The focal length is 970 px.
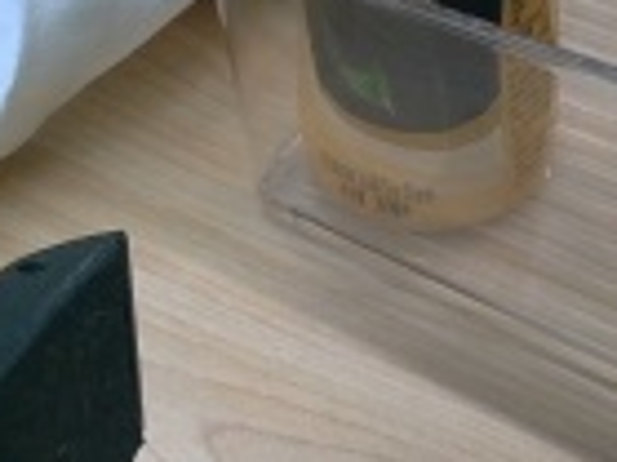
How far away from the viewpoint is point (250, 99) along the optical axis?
211mm

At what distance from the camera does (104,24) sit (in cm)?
23.0

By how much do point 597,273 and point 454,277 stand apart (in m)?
0.032

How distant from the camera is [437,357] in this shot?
8.09 inches

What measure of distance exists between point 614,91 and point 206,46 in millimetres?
158

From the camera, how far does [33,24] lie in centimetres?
21.9

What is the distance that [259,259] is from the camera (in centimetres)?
22.9

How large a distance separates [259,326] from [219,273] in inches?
0.75

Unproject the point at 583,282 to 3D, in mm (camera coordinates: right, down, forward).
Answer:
(62, 11, 212)

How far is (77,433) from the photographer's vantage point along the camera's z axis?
8.8cm

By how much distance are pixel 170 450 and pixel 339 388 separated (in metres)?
0.036

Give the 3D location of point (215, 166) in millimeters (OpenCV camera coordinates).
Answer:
(-23, -17, 253)

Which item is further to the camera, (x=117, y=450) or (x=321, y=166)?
(x=321, y=166)

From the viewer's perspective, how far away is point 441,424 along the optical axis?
19.5 cm

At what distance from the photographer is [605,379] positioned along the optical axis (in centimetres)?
19.7

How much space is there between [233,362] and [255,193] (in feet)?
0.166

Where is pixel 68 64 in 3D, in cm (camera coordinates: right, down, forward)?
(-5.4, -3.8, 23.0)

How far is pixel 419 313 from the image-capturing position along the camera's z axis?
8.42 inches
